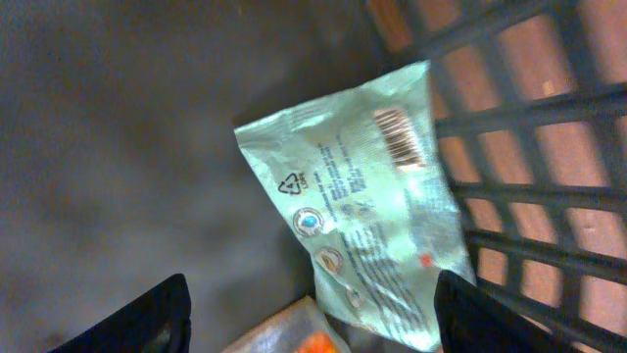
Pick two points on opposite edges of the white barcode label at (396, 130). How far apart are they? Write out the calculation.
True size ~ 2.9 cm
Endpoints: (386, 109), (414, 169)
Size in the image = sqrt((414 - 386)**2 + (169 - 109)**2) = 66 px
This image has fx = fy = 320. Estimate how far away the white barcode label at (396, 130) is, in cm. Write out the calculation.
Depth = focal length * true size / size in the image = 320 * 2.9 / 66 = 14.1 cm
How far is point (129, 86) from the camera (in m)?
0.127
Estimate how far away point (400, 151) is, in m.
0.134
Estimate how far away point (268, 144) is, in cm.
13.4
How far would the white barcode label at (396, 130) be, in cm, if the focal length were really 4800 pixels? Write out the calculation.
Depth = focal length * true size / size in the image = 4800 * 2.9 / 66 = 210.9 cm
